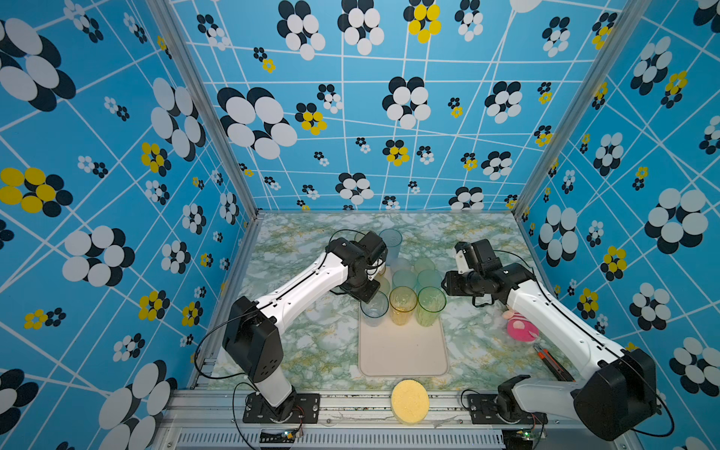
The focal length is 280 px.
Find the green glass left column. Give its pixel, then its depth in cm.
(429, 298), 83.0 cm
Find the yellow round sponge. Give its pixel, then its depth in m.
(410, 404), 0.735 m
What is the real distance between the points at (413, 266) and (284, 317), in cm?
58.1
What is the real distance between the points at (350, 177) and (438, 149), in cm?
36.5
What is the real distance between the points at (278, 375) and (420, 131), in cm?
86.4
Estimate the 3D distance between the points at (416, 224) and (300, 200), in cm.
52.1
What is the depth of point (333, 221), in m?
1.194
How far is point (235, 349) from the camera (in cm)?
47.2
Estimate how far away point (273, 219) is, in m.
1.209
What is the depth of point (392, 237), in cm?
100.7
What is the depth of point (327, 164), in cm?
109.1
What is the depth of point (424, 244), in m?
1.122
